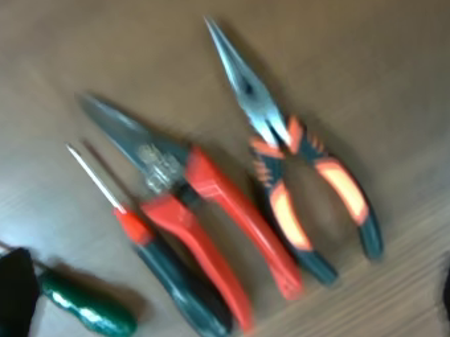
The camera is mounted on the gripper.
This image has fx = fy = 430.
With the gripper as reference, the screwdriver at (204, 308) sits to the left.
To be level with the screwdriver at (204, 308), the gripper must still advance 103 mm.
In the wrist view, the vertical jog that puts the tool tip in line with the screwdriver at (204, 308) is 130 mm down.
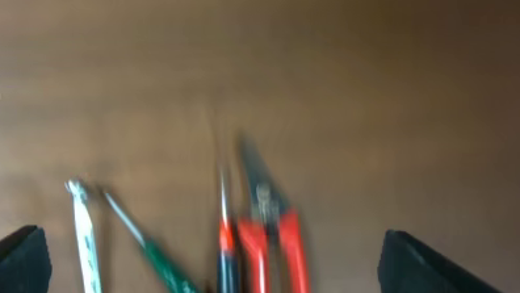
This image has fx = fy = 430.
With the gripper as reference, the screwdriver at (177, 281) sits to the left.
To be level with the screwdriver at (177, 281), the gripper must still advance 167 mm.
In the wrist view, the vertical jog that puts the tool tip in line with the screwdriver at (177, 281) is 201 mm down.
